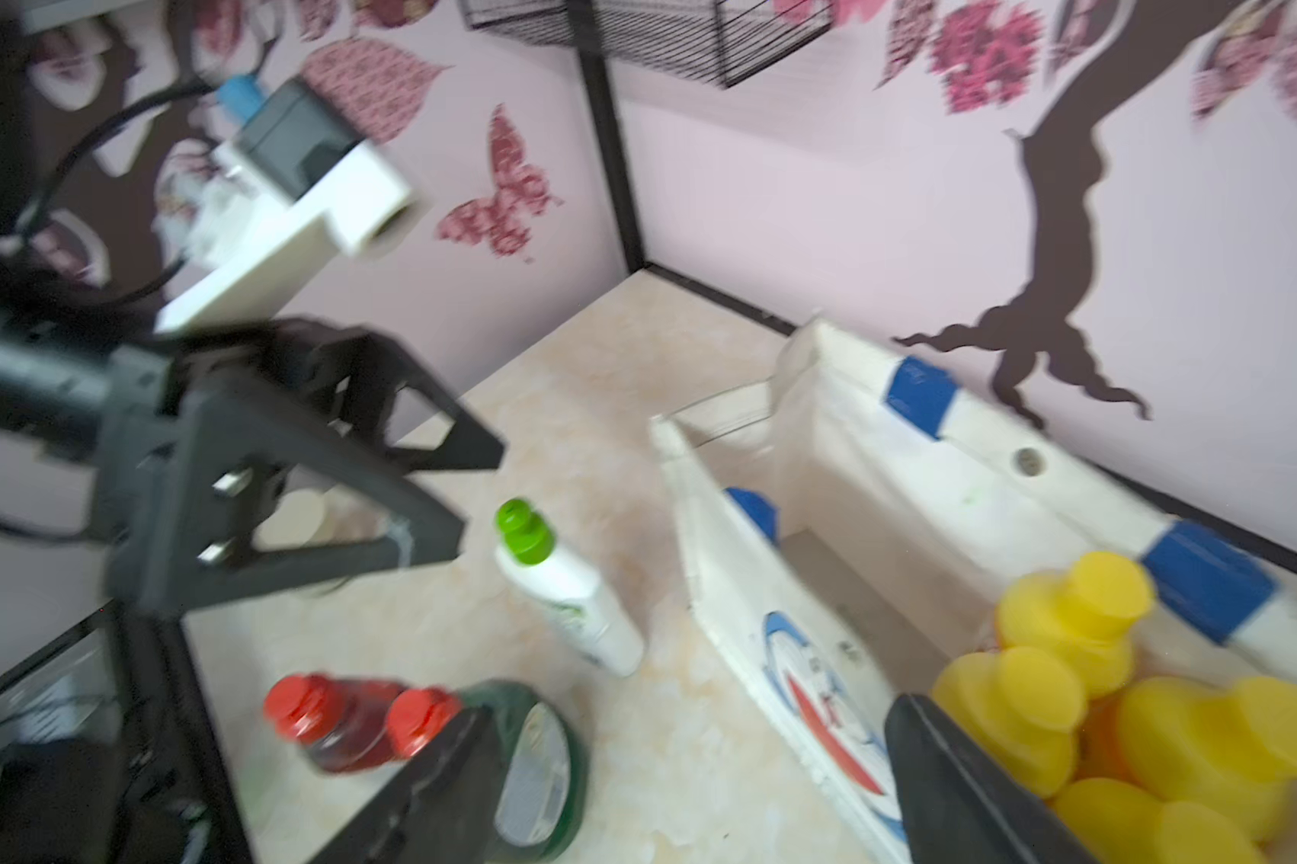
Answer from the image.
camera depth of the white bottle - 0.339 m
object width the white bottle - 0.046 m
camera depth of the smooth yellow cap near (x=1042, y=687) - 0.188 m
